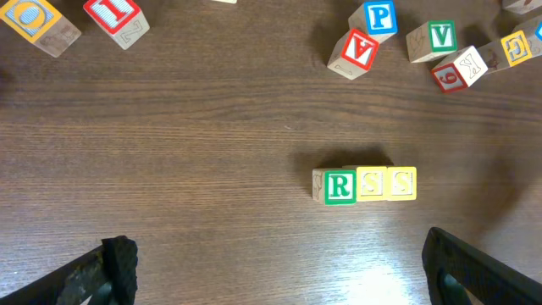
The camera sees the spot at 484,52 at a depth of 30 centimetres.
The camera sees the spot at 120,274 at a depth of 9 centimetres.
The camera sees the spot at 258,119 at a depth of 26 centimetres.
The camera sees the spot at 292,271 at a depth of 26 centimetres.
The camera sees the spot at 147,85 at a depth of 24 centimetres.
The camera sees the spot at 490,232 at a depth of 31 centimetres.
